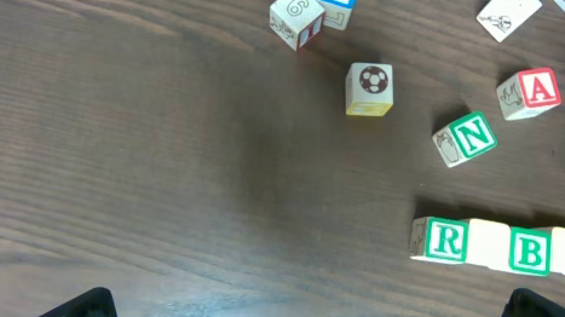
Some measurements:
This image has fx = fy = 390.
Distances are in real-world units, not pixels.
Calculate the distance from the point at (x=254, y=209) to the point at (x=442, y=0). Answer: Somewhere around 23.8cm.
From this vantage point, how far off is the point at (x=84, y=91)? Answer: It's roughly 30.7cm from the lens.
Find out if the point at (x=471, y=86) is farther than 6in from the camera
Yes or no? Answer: yes
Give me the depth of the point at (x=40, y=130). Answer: About 29.9cm.
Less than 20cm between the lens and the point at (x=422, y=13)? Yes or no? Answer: no
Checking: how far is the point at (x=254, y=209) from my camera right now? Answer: Estimated at 29.0cm.
